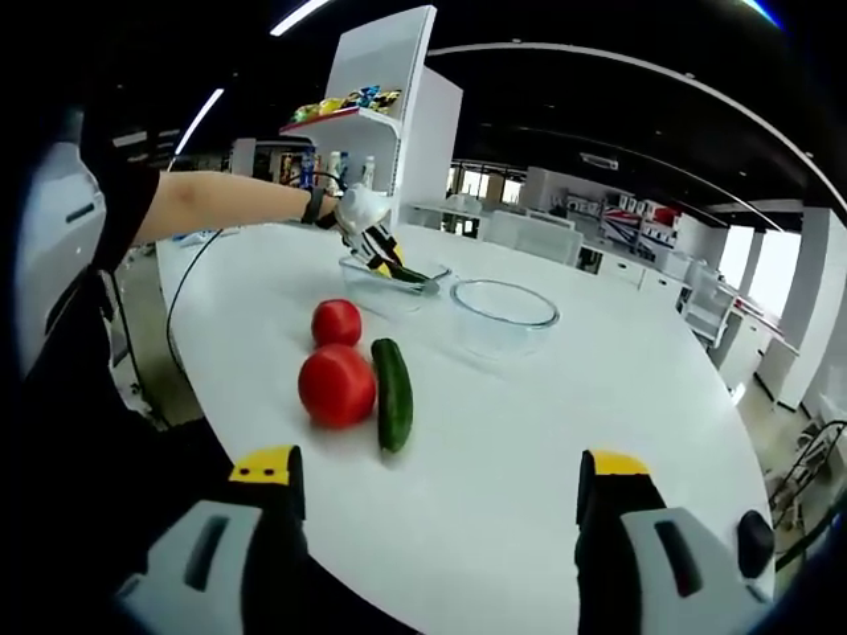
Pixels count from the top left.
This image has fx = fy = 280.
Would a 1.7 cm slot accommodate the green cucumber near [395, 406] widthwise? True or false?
false
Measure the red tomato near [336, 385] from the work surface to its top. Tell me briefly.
I'd say 6.8 cm.
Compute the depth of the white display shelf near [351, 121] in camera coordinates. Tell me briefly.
Looks like 98.9 cm.
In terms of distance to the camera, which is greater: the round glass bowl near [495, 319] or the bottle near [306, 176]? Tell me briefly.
My answer is the bottle.
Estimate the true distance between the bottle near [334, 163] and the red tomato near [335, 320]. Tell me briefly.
100.8 cm
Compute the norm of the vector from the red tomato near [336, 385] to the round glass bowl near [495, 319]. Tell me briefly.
Around 21.4 cm, point to point.
